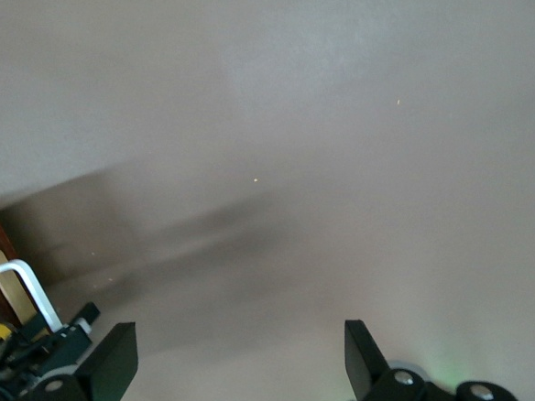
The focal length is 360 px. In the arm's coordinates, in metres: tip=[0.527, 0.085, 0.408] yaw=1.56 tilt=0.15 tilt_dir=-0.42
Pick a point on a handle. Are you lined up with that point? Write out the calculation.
Handle: pixel (36, 289)
Where the gripper would land: (270, 171)
Offset right in the picture ≈ -0.300 m
Offset up in the picture ≈ -0.128 m
Picture right, in the arm's axes = (cos(yaw), sin(yaw)) = (cos(1.56), sin(1.56)) = (0.011, 1.000)
Picture up, in the arm's axes = (-sin(yaw), cos(yaw)) = (-1.000, 0.011)
Move = offset right * picture right + offset up * picture up = -0.300 * (0.011, 1.000) + (-0.128) * (-1.000, 0.011) = (0.125, -0.301) m
Target = tip + move = (0.527, 0.085) + (0.125, -0.301) = (0.652, -0.216) m
Length of the move = sqrt(0.125^2 + (-0.301)^2) = 0.326 m
Lined up (within 0.02 m)? 0.326 >= 0.02, so no
